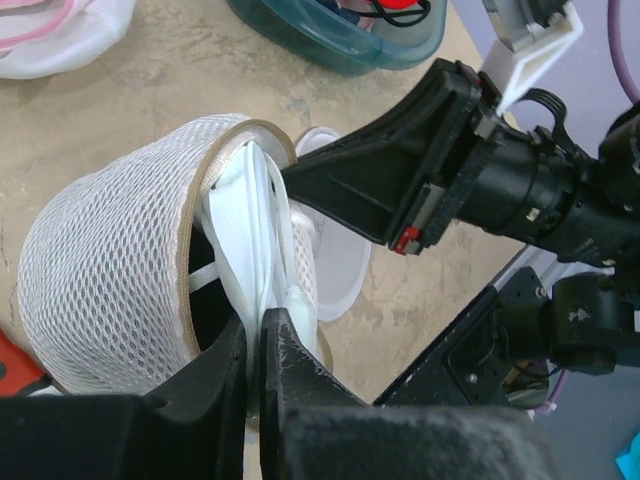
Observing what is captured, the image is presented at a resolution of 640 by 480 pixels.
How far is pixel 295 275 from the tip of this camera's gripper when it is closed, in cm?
2.3

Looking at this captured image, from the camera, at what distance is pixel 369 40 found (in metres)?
0.387

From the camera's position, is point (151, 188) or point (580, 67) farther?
point (580, 67)

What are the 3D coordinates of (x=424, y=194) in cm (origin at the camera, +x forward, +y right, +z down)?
(23.3, 5.5, -2.4)

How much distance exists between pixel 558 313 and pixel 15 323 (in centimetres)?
45.1

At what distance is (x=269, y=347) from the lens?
0.108 m

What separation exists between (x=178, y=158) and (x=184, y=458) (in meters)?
0.127

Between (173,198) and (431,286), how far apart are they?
1.260ft

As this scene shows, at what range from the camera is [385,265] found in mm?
451

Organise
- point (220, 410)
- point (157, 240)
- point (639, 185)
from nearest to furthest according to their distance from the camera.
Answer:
point (220, 410)
point (157, 240)
point (639, 185)

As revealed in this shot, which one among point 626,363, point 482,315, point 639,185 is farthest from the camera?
point 482,315

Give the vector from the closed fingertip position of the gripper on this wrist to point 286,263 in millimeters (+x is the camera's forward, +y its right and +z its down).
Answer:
(11, 7, -18)

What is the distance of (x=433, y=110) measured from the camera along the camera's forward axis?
0.711ft

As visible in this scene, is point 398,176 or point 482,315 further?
point 482,315

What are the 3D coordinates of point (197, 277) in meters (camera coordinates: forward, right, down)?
(0.148, -0.043, 0.013)

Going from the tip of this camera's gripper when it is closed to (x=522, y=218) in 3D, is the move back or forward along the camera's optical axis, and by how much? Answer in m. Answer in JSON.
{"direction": "forward", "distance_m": 0.096}

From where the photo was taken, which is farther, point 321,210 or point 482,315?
point 482,315

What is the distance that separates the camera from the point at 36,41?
0.892 feet

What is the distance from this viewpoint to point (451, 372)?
45.8cm

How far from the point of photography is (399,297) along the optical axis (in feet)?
1.481

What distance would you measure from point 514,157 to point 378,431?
0.230 meters

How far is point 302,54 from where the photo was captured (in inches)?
17.61

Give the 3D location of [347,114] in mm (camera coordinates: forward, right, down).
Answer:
(471, 29, -136)

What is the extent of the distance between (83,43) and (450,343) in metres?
0.435

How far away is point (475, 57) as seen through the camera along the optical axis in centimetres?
63.0

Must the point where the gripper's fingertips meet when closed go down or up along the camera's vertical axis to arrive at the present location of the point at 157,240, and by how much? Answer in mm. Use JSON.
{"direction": "up", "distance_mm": 26}

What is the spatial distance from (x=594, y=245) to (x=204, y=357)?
234 mm
